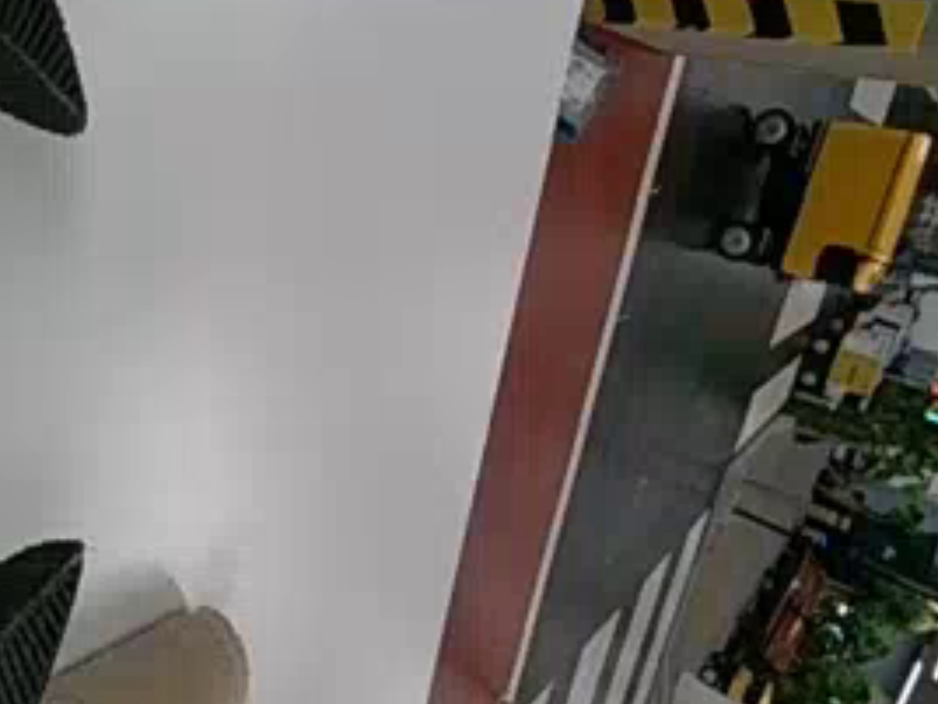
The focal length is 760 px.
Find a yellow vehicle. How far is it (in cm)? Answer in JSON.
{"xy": [848, 166], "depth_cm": 340.4}
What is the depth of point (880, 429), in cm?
790.1
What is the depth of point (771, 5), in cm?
172.2
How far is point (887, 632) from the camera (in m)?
9.536
